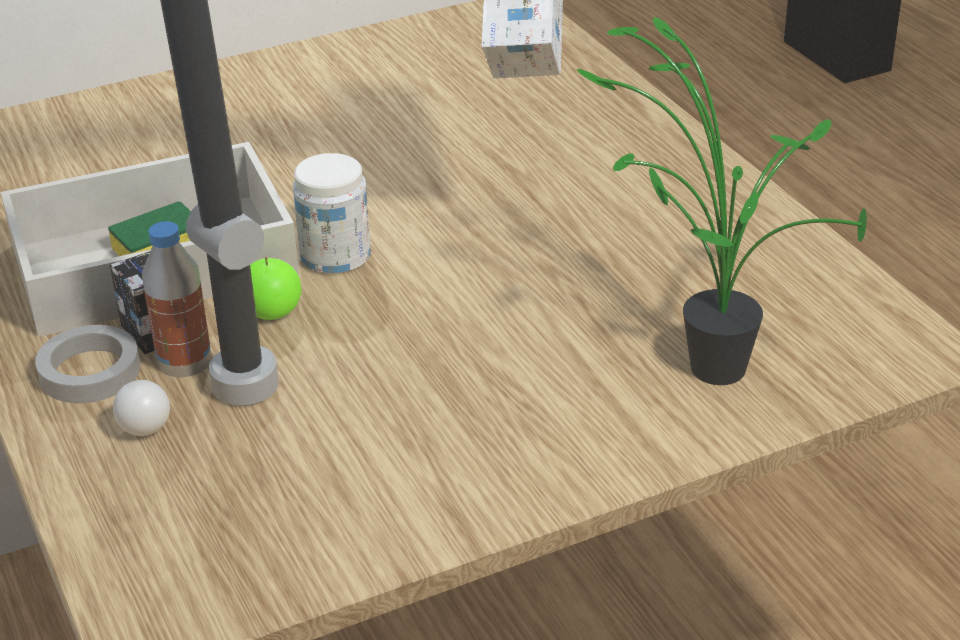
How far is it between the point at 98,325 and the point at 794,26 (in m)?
2.626

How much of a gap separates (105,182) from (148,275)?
0.313m

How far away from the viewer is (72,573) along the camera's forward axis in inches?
59.10

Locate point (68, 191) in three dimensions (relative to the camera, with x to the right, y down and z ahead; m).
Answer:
(-0.488, -0.153, 1.931)

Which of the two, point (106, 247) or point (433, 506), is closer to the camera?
point (433, 506)

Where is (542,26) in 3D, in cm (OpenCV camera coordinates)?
(6.4, -30.1, 166.7)

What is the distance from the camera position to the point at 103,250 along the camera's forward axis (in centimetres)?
193.5

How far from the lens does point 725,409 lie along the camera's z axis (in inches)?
65.89

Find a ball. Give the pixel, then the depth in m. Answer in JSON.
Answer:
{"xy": [141, 407], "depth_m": 1.623}

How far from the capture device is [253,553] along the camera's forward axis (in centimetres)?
151.7

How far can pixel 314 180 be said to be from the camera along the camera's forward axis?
182.9cm

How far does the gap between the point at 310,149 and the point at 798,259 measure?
2.145 feet

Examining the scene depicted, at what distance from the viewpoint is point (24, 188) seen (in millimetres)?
1915

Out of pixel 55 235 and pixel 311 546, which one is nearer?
pixel 311 546

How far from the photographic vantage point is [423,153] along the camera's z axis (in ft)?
6.924

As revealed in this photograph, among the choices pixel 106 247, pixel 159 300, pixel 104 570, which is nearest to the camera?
pixel 104 570

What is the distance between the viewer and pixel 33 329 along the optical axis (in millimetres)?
1813

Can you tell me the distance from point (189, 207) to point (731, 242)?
2.398 ft
